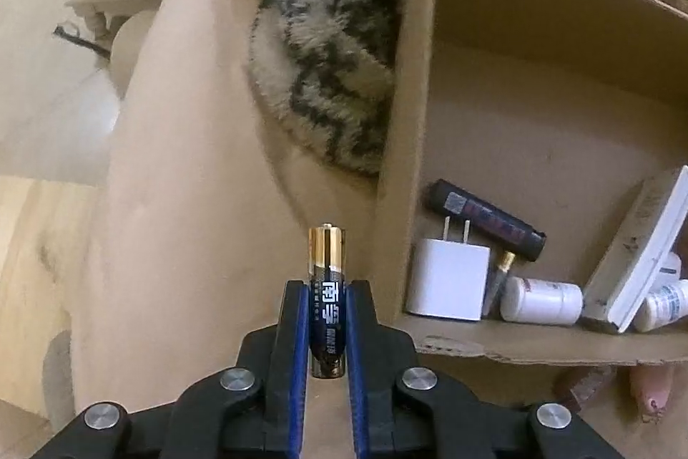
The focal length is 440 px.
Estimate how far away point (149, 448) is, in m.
0.06
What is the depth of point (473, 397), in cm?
7.1
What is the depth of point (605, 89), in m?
0.28
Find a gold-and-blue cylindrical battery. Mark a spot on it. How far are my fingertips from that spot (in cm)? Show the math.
Where the fingertips would meet: at (325, 292), depth ≈ 13.1 cm
Gold-and-blue cylindrical battery: at (327, 299), depth ≈ 11.4 cm
Ahead = object depth - fingertip depth = 11.4 - 13.1 = -1.7 cm
Right of the fingertips ≈ 0.1 cm
Down from the fingertips ≈ -0.3 cm
Total distance = sqrt(ahead^2 + right^2 + down^2) = sqrt((-1.7)^2 + 0.1^2 + (-0.3)^2) = 1.7 cm
